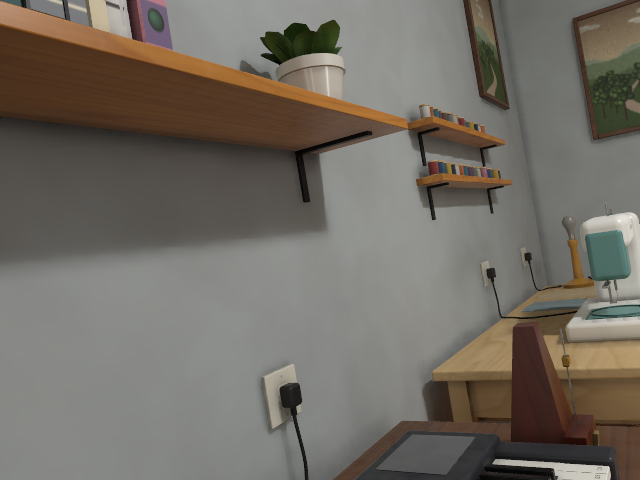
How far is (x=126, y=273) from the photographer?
0.699 m

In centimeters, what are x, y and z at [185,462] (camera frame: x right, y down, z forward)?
(-17.7, 29.3, 73.3)

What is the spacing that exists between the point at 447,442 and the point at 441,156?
113.4 cm

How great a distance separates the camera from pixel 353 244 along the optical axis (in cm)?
120.3

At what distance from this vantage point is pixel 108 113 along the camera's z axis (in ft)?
2.110

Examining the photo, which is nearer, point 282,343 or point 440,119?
point 282,343

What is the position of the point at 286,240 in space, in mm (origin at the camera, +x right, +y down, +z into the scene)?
(-60, 1, 998)

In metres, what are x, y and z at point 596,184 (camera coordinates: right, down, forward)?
(1.346, -0.270, 2.710)

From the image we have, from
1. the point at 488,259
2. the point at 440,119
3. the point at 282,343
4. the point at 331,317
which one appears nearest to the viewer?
the point at 282,343

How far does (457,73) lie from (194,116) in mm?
1577

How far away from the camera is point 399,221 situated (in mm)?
1425

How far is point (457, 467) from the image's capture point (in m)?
0.722

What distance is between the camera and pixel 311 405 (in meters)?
0.987

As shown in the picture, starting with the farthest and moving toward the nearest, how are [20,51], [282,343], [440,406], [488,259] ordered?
[488,259] → [440,406] → [282,343] → [20,51]

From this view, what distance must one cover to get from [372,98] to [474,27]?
113.9 centimetres

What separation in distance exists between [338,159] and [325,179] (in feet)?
0.270

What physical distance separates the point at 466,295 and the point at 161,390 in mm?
1254

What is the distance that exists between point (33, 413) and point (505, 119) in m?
2.471

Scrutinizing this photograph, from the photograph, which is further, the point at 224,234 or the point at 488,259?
the point at 488,259

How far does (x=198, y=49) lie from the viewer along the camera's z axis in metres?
0.876

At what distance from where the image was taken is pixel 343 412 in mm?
1071

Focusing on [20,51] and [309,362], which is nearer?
[20,51]

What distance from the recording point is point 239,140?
0.894 m
